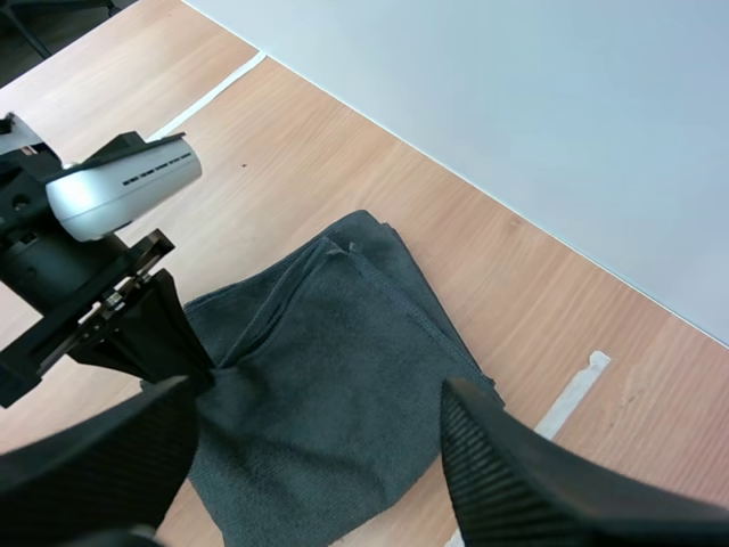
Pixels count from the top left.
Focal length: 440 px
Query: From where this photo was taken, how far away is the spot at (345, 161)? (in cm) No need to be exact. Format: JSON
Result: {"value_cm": 41}
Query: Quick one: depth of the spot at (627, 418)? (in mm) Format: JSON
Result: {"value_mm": 292}
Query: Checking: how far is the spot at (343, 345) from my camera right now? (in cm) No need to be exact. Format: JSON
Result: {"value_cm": 31}
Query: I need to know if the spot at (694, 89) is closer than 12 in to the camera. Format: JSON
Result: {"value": true}
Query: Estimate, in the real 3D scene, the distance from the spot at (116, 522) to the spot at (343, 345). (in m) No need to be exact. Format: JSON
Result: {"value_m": 0.24}
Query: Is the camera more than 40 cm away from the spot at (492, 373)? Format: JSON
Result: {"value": false}
